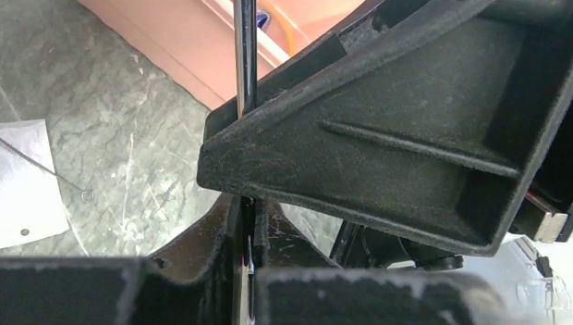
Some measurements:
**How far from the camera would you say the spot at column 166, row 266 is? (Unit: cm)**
About 7.4 centimetres from the camera.

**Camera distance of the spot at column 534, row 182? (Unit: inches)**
4.3 inches, roughly.

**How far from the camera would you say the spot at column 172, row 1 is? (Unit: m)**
It's about 0.320 metres away.

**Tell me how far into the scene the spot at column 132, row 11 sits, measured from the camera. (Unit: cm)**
I'd say 35.3 centimetres.

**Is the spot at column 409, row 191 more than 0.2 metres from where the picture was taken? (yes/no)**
no

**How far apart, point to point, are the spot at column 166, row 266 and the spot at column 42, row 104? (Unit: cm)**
About 32.6 centimetres.

